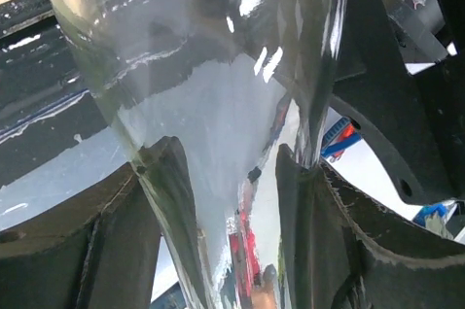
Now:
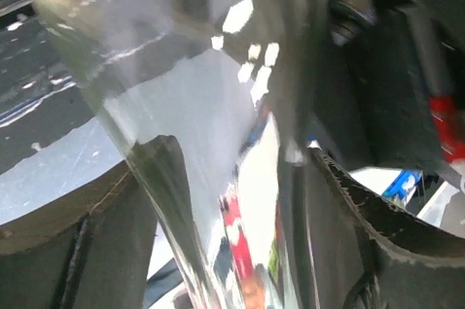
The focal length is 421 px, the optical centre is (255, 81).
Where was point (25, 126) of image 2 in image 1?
[69, 118]
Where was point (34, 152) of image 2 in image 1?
[76, 143]
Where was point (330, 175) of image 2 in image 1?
on the gripper
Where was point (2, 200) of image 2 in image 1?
[47, 187]
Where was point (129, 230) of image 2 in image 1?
on the gripper
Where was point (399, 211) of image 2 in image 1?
on the gripper
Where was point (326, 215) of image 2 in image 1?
on the gripper
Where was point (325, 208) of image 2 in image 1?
on the gripper
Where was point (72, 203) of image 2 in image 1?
on the gripper
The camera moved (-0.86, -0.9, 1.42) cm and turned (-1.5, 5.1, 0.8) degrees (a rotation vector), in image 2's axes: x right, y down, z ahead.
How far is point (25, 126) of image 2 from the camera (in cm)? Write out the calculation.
Same point in image 1: (69, 118)
Lens distortion: small
With the camera's turn undone = (69, 118) rotated by (1.5, -5.1, -0.8) degrees = (23, 111)
Shift in y = 111 - 126 = -15 px
Pixels from centre = 111 - 81 = 30 px
Depth = (focal length * move down - pixels from centre * move ahead) / shift = (421 * (-0.9) - 30 * 1.42) / (-15) = (-378.9 - 42.6) / (-15) = -421.5 / (-15) = 28.1 cm
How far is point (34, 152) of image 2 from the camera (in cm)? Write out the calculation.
Same point in image 1: (76, 143)
Lens distortion: small
With the camera's turn undone = (76, 143) rotated by (1.5, -5.1, -0.8) degrees = (32, 137)
Shift in y = 137 - 152 = -15 px
Pixels from centre = 137 - 81 = 56 px
Depth = (focal length * move down - pixels from centre * move ahead) / shift = (421 * (-0.9) - 56 * 1.42) / (-15) = (-378.9 - 79.52) / (-15) = -458.42 / (-15) = 30.6 cm
